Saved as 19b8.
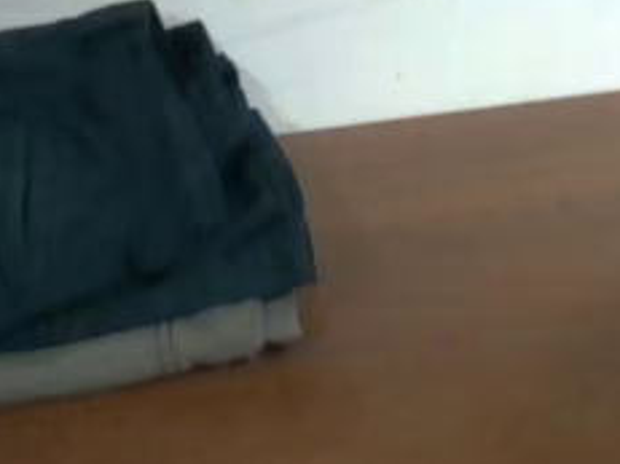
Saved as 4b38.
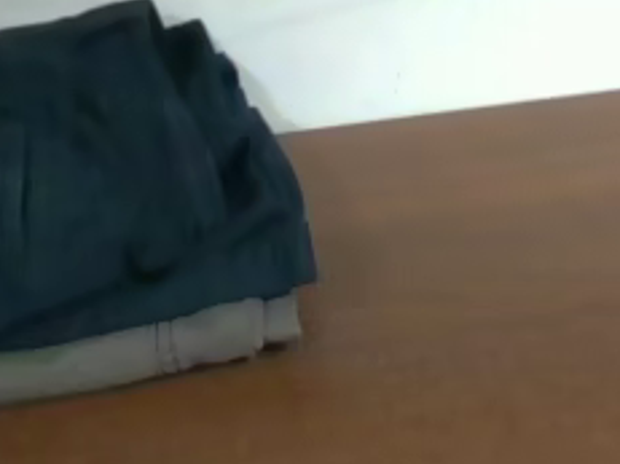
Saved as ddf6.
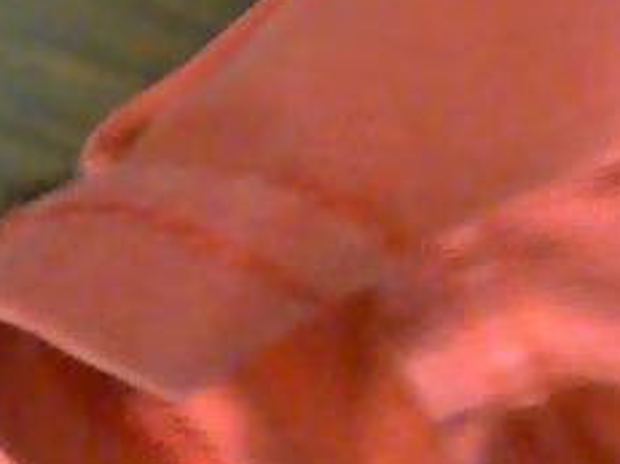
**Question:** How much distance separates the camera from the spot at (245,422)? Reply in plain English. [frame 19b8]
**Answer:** I'd say 37.1 centimetres.

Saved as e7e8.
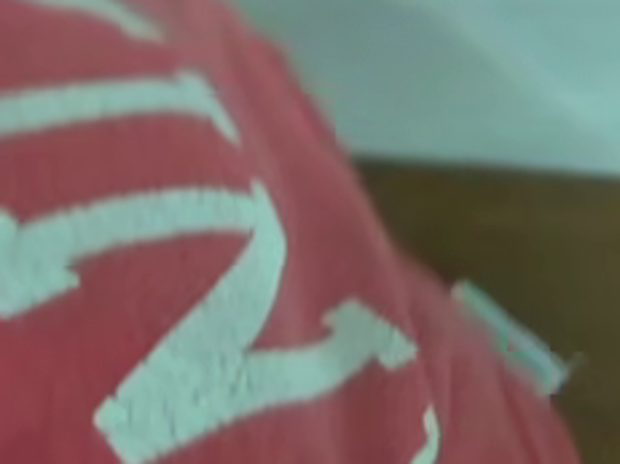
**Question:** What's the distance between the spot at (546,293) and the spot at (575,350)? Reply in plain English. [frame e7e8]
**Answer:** They're about 2.5 centimetres apart.

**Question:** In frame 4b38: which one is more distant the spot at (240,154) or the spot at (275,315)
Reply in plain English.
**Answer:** The spot at (240,154) is further.

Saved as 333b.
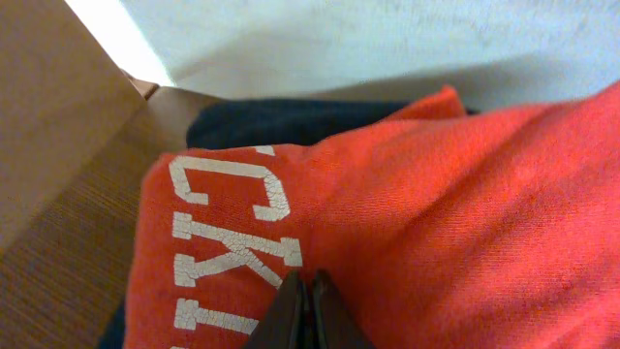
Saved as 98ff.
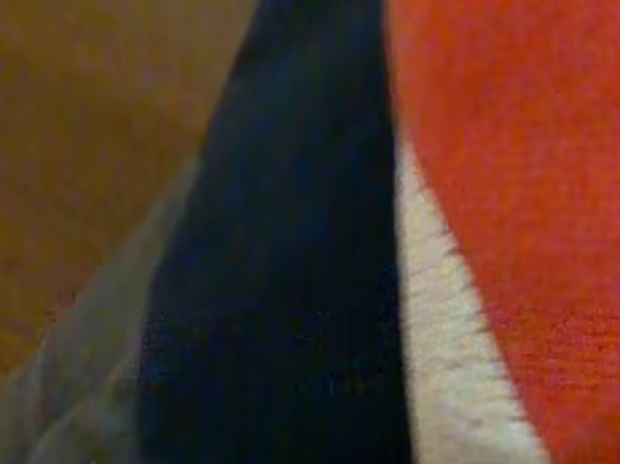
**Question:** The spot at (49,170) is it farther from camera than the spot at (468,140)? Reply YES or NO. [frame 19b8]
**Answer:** NO

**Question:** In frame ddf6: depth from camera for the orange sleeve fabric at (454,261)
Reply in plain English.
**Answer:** 10.0 centimetres.

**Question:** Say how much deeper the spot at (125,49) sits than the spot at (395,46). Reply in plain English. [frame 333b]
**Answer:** I'd say 13.3 centimetres.

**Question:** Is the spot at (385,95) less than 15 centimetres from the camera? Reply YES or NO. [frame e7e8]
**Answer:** NO

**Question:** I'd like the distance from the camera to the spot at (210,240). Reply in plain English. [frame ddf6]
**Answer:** Estimated at 9.0 centimetres.

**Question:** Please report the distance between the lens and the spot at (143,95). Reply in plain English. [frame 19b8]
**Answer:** Somewhere near 49.6 centimetres.

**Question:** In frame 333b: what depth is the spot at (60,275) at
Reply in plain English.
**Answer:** That's 24.6 centimetres.

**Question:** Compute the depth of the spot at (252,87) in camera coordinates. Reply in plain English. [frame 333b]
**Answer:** The depth is 29.5 centimetres.

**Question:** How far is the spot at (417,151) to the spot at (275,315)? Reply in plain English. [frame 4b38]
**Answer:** About 22.6 centimetres apart.

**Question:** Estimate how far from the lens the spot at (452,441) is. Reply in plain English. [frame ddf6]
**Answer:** I'd say 11.0 centimetres.

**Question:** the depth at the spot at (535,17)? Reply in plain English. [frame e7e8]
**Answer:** I'd estimate 29.4 centimetres.

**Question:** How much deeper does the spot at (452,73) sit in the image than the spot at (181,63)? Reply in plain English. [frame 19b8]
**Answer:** 8.6 centimetres, approximately.

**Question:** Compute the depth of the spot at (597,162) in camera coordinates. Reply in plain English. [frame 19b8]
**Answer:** Depth: 55.3 centimetres.

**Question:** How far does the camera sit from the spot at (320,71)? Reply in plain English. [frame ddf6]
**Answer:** Roughly 9.3 centimetres from the viewpoint.

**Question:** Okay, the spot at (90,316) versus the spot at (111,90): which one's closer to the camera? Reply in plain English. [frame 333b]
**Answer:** Looks like the spot at (90,316).

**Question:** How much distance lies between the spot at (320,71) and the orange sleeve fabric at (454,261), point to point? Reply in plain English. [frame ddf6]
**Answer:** Somewhere around 2.7 centimetres.

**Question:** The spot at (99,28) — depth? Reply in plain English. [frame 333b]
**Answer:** About 29.6 centimetres from the camera.

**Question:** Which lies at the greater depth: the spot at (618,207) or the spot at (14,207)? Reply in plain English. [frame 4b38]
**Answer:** That's the spot at (618,207).

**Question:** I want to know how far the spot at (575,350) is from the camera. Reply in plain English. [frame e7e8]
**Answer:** Looks like 33.6 centimetres.

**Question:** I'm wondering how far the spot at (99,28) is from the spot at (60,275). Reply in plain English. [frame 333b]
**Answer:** Estimated: 22.4 centimetres.

